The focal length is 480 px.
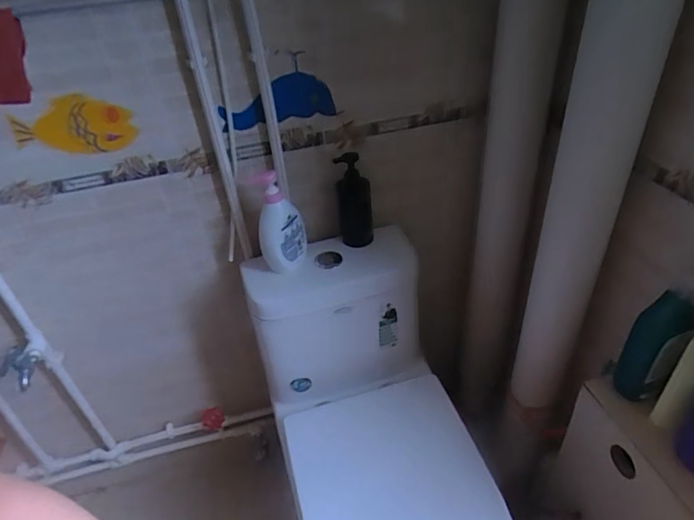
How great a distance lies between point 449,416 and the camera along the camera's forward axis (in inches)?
36.50

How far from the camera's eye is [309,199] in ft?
3.27

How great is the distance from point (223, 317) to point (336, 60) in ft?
1.94

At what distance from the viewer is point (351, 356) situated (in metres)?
1.00

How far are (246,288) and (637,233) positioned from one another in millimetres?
684

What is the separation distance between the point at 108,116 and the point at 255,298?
38.9cm

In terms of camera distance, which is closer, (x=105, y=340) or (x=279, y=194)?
(x=279, y=194)

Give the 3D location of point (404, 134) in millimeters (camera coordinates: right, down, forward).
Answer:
(118, -255, 966)

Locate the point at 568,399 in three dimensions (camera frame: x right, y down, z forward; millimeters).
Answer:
(457, 289, 980)

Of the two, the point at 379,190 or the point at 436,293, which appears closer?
the point at 379,190

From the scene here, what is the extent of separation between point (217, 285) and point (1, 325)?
16.04 inches

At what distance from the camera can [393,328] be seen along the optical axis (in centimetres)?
99.7

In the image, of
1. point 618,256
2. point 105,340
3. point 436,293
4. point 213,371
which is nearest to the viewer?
point 618,256

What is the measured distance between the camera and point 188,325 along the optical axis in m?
1.05

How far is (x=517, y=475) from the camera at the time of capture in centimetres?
102.9

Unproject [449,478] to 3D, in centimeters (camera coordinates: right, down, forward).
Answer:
(18.5, 39.4, 85.9)

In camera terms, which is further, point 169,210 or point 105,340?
point 105,340

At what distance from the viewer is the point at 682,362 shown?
66.7cm

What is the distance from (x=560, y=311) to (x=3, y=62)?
1.00 m

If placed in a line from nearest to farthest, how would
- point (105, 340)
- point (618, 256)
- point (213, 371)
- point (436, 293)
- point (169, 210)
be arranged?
point (618, 256)
point (169, 210)
point (105, 340)
point (213, 371)
point (436, 293)

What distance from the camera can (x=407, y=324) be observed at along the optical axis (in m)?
1.01

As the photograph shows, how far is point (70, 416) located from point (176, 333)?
0.34 meters

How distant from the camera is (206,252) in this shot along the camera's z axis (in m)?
0.99
